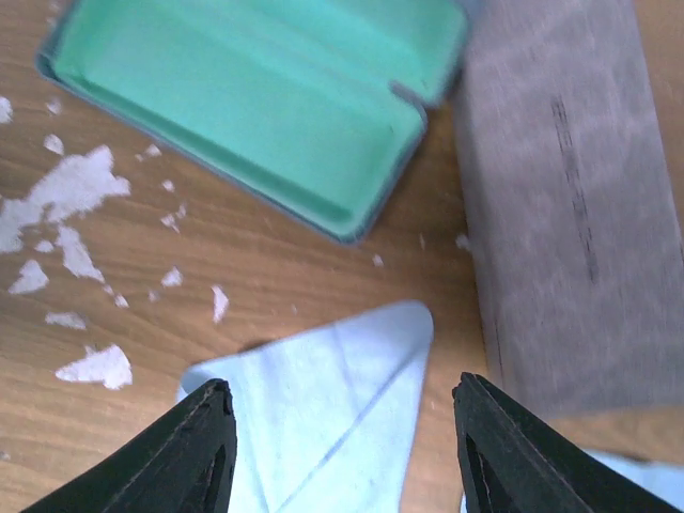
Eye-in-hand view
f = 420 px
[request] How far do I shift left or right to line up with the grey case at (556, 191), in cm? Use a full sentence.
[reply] Lining my fingers up with the grey case at (556, 191) takes a sideways move of 7.4 cm to the right.
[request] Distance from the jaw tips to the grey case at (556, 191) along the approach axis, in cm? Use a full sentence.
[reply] Projected onto the approach axis, the distance from the fingertips to the grey case at (556, 191) comes to 7.0 cm.
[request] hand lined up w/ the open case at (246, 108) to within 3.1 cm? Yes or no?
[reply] no
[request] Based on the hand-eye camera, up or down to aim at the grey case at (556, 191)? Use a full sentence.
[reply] Judging by the wrist camera, the tool tip reaches alignment with the grey case at (556, 191) by moving up.
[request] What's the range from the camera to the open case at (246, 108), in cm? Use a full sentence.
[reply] In this image, the depth of the open case at (246, 108) is roughly 18.6 cm.
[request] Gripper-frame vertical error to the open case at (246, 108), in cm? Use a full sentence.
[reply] For the arm to point straight at the open case at (246, 108), its up/down shift in the gripper frame is 5.0 cm up.
